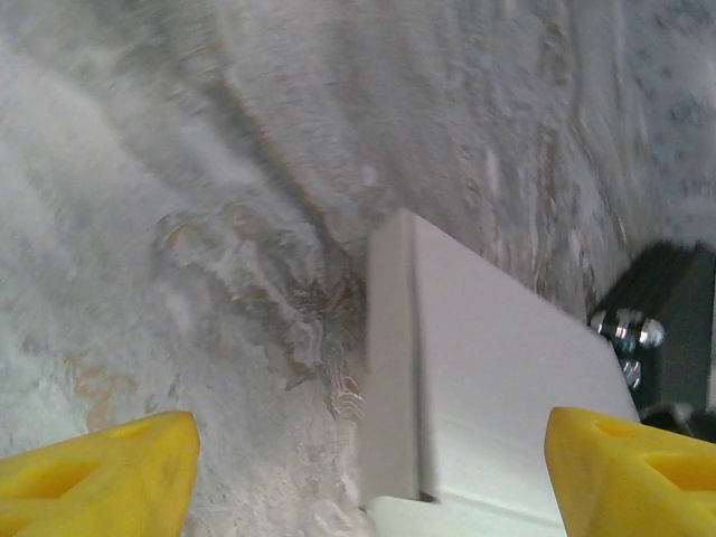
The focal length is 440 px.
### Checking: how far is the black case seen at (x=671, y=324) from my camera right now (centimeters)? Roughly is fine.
41 cm

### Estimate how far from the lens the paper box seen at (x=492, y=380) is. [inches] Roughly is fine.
7 in

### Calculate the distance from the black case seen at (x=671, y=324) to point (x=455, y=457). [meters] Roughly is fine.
0.38 m

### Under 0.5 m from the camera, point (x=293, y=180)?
yep

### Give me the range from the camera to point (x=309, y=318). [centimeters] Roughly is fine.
22 cm

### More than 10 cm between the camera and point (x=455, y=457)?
yep

